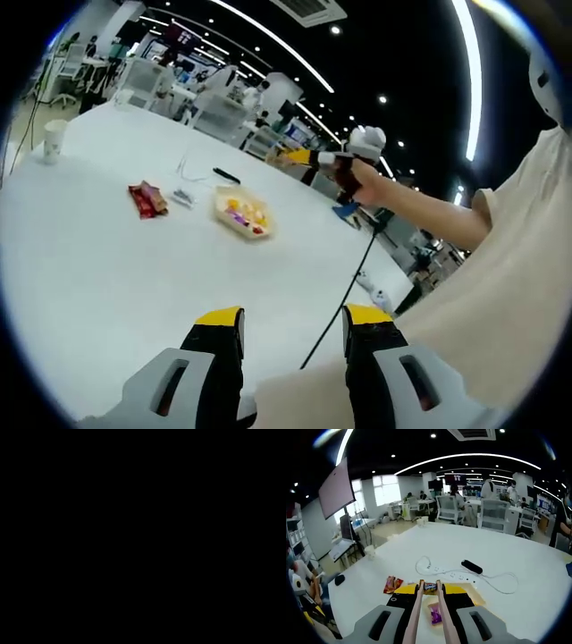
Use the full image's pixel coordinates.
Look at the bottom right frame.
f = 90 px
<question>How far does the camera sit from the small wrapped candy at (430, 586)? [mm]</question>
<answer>about 109 mm</answer>
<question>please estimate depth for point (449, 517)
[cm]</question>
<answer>about 194 cm</answer>
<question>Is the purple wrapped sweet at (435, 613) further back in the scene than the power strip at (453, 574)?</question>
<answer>no</answer>
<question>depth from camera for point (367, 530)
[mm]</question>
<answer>about 2041 mm</answer>
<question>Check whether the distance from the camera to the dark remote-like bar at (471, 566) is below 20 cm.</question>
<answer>no</answer>
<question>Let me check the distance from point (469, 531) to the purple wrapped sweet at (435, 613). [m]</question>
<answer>about 0.69 m</answer>
